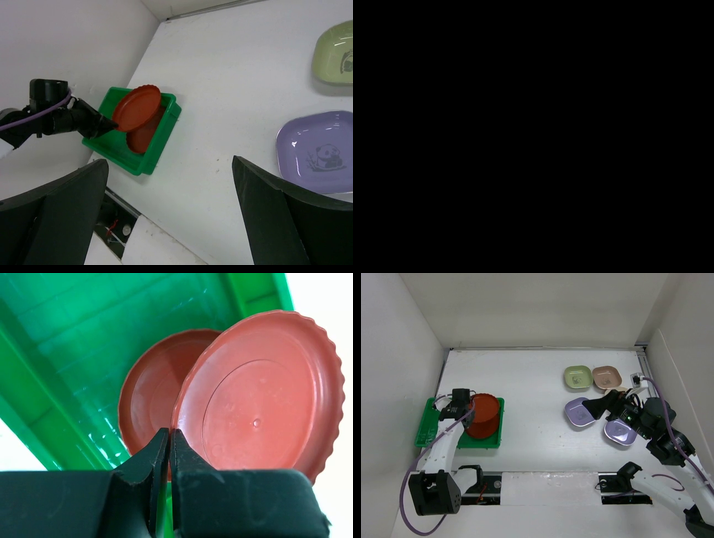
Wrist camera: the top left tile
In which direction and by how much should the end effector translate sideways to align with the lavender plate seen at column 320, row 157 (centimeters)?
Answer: right 26.3cm
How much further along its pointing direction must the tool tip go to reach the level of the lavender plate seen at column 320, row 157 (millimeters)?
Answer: around 135mm
